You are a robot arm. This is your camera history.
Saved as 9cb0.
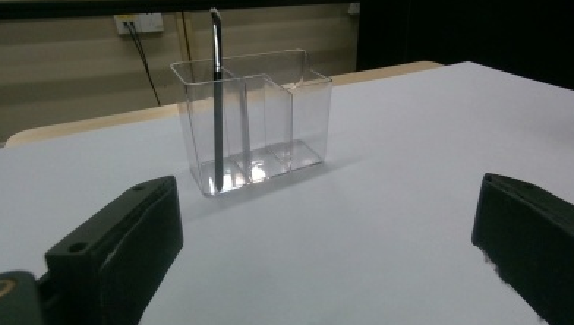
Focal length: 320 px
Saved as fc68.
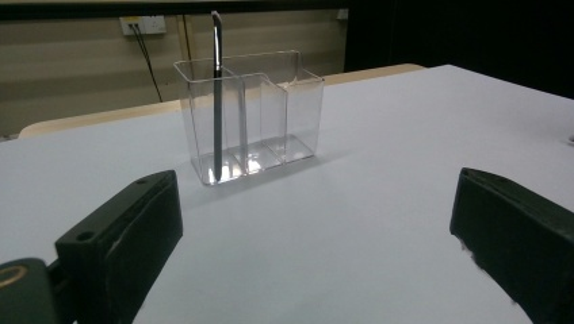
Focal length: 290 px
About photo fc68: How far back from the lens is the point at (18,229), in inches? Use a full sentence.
The z-distance from the camera to the point at (18,229) is 9 inches.
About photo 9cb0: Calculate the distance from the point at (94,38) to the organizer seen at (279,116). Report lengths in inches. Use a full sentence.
The direct distance between the point at (94,38) and the organizer seen at (279,116) works out to 50 inches.
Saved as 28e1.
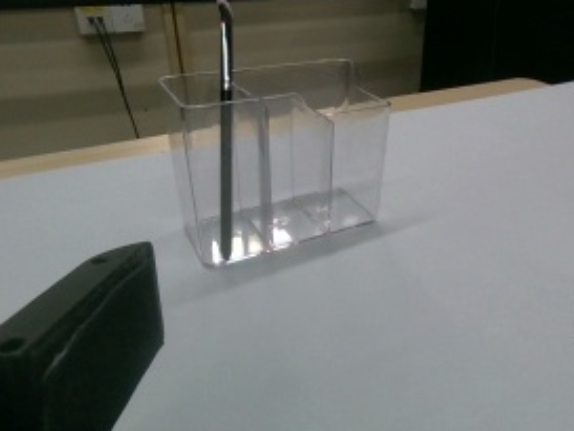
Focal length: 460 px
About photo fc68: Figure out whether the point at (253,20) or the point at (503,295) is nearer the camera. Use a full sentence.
Comparing the point at (503,295) with the point at (253,20), the nearer to the camera is the point at (503,295).
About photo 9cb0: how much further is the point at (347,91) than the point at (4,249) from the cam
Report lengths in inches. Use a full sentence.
The extra depth of the point at (347,91) over the point at (4,249) is 11 inches.
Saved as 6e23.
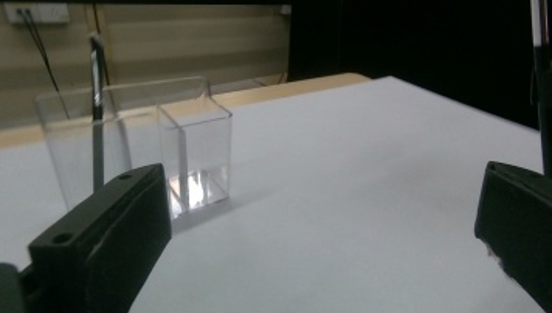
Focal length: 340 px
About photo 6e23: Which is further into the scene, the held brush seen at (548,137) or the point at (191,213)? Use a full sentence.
Measured from the camera, the farther of the held brush seen at (548,137) and the point at (191,213) is the point at (191,213).
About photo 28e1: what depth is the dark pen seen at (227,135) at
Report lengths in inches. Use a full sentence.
The camera depth at the dark pen seen at (227,135) is 10 inches.
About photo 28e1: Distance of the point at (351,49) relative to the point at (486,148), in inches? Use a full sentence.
From the point at (486,148) to the point at (351,49) it is 57 inches.
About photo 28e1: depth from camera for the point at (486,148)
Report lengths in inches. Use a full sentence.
The point at (486,148) has a depth from the camera of 17 inches.
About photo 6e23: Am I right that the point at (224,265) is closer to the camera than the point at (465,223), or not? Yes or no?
Yes
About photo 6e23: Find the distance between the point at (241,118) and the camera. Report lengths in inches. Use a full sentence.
Measured from the camera, the point at (241,118) is 19 inches away.
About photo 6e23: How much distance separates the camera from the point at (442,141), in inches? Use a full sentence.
Relative to the camera, the point at (442,141) sits at a depth of 18 inches.
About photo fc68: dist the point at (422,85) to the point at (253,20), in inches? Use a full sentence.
In the real scene, the point at (422,85) and the point at (253,20) are separated by 48 inches, point to point.
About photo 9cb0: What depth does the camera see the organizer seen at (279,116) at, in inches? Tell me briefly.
The depth of the organizer seen at (279,116) is 11 inches.
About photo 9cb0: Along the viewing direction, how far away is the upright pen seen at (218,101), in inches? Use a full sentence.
The upright pen seen at (218,101) lies at roughly 9 inches from the camera.
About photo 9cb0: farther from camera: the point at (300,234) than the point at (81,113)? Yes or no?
No
